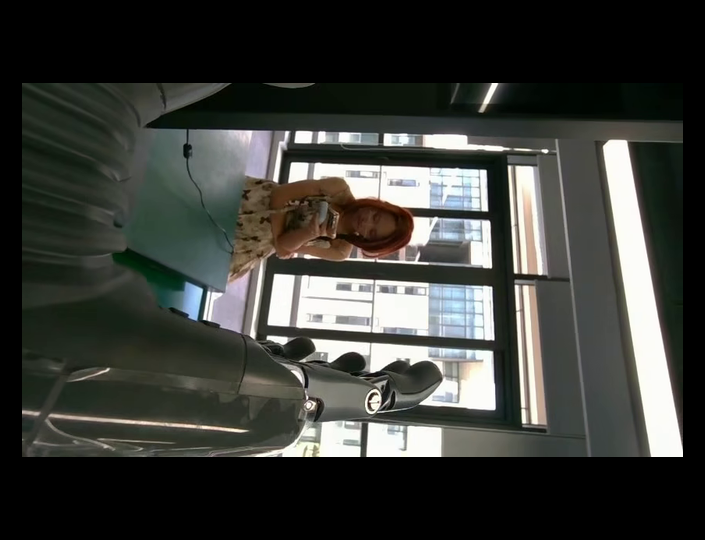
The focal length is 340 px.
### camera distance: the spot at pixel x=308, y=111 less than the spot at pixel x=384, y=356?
Yep.

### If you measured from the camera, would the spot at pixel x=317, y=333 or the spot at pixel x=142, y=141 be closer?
spot at pixel x=142, y=141

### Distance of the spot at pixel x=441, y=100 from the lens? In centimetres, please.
44.7

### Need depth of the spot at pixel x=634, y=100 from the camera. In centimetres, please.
41.6

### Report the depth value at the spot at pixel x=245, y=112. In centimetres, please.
47.3

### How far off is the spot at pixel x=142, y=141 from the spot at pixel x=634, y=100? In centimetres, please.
67.8

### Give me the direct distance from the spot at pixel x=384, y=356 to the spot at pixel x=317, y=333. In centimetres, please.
62.1

